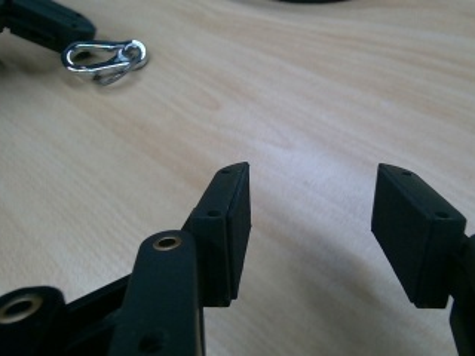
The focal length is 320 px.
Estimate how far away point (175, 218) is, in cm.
14.2
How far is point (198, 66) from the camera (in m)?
0.20
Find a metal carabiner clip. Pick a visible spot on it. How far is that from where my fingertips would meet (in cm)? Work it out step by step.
Where the fingertips would meet: pixel (311, 196), depth ≈ 11.2 cm
Metal carabiner clip: pixel (129, 58), depth ≈ 19.8 cm
Ahead = object depth - fingertip depth = 19.8 - 11.2 = 8.6 cm
Right of the fingertips ≈ -10.5 cm
Down from the fingertips ≈ -8.0 cm
Distance = √(ahead² + right² + down²) = √(8.6² + (-10.5)² + (-8.0)²) = 15.8 cm
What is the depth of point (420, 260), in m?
0.07
